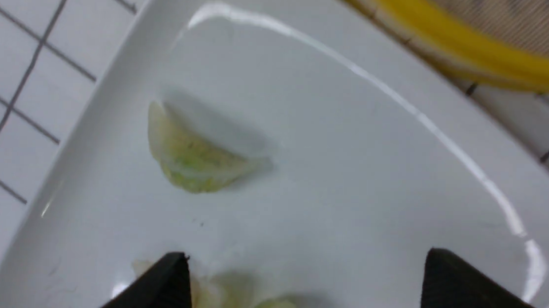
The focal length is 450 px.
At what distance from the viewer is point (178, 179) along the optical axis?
0.233 metres

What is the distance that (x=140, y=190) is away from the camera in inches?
9.58

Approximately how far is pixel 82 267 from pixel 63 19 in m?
0.137

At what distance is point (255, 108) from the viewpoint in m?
0.228

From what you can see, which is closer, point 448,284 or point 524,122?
point 448,284

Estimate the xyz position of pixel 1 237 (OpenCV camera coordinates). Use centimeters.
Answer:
(-16.3, 5.0, 26.9)

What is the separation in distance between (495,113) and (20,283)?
0.924 ft

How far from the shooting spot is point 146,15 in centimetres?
21.1

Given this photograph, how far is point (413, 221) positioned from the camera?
237 mm

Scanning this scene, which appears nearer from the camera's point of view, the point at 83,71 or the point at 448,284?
the point at 448,284

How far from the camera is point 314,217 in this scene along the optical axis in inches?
9.45

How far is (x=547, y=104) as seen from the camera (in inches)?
9.04

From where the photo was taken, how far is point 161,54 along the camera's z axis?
0.724ft

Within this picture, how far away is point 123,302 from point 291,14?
0.542ft

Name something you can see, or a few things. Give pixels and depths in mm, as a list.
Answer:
- plate (359, 144): 230 mm

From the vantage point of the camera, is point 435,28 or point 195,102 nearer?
point 435,28

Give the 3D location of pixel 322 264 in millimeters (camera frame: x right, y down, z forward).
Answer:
(26, 62, 246)

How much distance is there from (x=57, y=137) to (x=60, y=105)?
1.8cm
